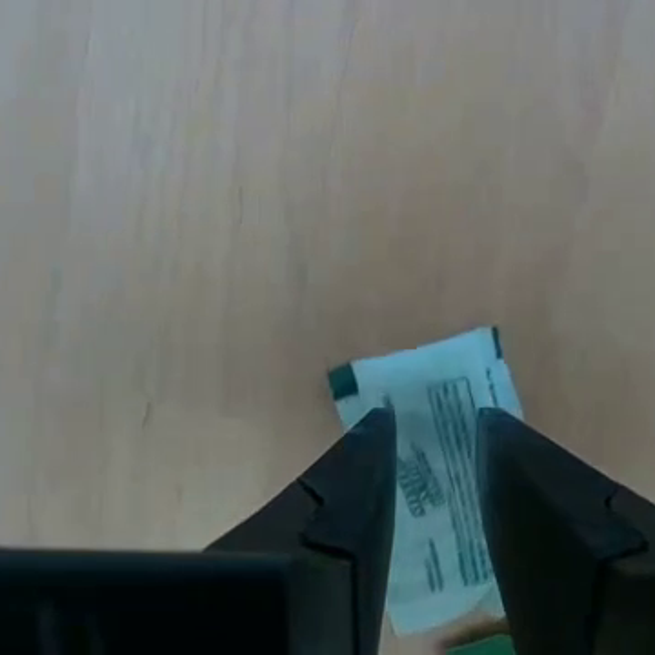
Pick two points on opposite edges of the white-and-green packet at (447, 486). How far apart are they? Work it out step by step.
True size ≈ 5.4 cm
Endpoints: (413, 349), (478, 609)
Size in pixels = √((478 − 413)² + (609 − 349)²) = 268 px
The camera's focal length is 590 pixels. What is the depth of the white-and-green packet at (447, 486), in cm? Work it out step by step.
Depth = focal length × true size ÷ size in pixels = 590 × 5.4 ÷ 268 = 11.9 cm
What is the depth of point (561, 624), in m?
0.065
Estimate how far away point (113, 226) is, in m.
0.111
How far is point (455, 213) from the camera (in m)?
0.112
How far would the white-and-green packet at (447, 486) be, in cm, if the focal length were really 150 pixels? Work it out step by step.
Depth = focal length × true size ÷ size in pixels = 150 × 5.4 ÷ 268 = 3.0 cm
